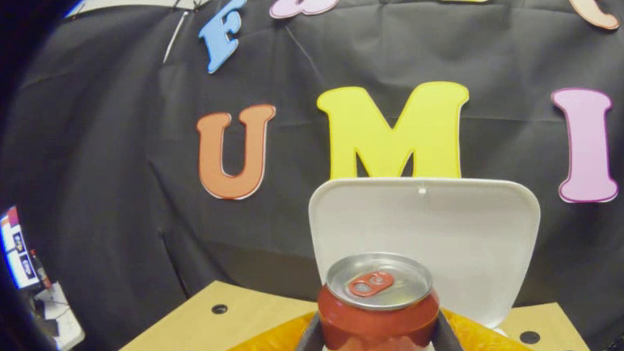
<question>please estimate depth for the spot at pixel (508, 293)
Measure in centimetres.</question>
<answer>16.5 cm.</answer>
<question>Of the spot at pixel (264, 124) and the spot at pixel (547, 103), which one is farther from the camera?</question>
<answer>The spot at pixel (264, 124).</answer>
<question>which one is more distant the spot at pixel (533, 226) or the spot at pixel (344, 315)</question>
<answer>The spot at pixel (533, 226).</answer>
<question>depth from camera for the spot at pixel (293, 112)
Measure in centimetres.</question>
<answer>66.9 cm.</answer>
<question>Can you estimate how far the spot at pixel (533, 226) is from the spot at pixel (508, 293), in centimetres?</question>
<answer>8.7 cm.</answer>
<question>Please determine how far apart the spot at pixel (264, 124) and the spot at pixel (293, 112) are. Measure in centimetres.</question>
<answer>9.4 cm.</answer>
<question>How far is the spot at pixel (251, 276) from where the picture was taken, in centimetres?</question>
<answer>79.0 cm.</answer>
